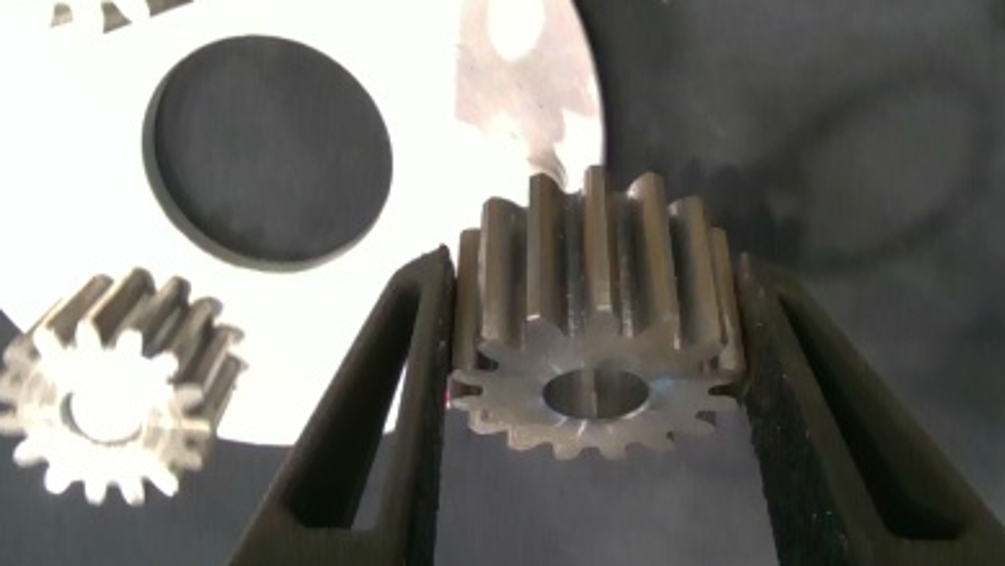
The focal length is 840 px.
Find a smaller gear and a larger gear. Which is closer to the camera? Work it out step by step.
Smaller gear: at (112, 386), depth ≈ 16.0 cm
Larger gear: at (600, 316), depth ≈ 10.4 cm
Depths: 10.4 < 16.0
Closer to the camera: larger gear
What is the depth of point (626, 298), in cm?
11.0
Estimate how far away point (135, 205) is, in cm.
17.4
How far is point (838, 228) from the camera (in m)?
0.196
